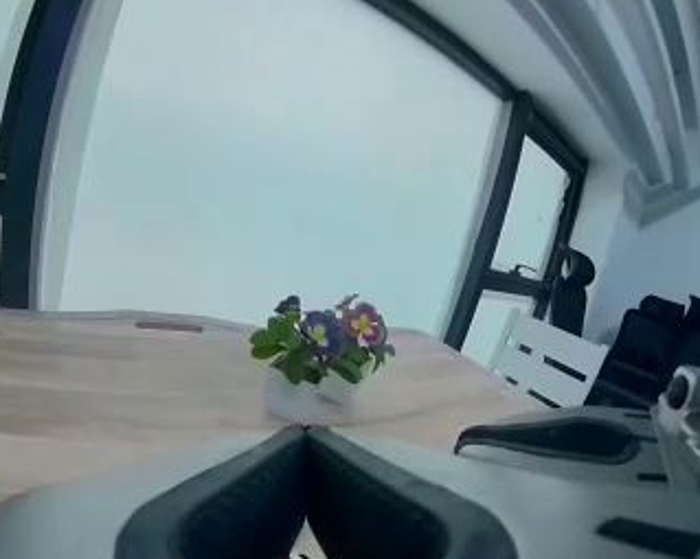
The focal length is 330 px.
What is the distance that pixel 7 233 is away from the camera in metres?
0.50

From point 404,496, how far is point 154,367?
442 mm

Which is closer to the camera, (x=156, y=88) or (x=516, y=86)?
(x=156, y=88)

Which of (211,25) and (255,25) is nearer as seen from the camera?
(211,25)

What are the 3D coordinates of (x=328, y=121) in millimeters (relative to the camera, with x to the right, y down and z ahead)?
(-59, -492, 965)

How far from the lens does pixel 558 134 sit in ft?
5.20

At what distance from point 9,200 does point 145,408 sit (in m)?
0.63

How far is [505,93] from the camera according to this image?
1305 millimetres

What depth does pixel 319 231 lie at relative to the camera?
106.6 cm

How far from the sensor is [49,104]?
474 millimetres

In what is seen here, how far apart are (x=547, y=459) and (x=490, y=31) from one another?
4.351ft

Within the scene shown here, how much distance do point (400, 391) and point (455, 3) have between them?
3.786ft

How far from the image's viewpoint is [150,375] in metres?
0.38

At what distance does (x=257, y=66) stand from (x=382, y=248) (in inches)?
29.57

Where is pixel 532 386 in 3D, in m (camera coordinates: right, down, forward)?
(0.634, 0.369, 1.077)

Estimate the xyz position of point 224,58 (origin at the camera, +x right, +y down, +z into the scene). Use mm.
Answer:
(-321, -604, 743)

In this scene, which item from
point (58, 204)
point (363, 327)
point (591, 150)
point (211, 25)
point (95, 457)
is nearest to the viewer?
point (95, 457)

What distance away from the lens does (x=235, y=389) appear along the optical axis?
42.5 centimetres

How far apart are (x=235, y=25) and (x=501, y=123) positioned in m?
1.19

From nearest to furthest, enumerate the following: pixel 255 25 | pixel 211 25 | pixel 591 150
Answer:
pixel 211 25
pixel 255 25
pixel 591 150

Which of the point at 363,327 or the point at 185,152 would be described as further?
the point at 185,152

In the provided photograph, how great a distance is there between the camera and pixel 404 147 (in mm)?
1156

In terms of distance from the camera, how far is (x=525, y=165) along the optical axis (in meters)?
1.55
